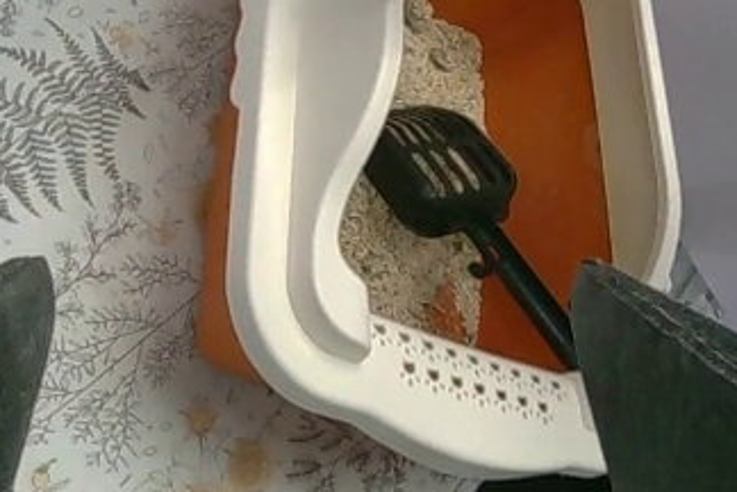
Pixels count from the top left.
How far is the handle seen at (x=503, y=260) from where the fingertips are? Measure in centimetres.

Approximately 41.9cm.

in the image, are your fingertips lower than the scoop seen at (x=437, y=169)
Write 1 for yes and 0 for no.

1.

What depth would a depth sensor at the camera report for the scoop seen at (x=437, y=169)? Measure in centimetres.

Approximately 55.6cm.

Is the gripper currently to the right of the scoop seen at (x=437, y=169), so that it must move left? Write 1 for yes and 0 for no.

0

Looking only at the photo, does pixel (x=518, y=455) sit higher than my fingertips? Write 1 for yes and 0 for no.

0.

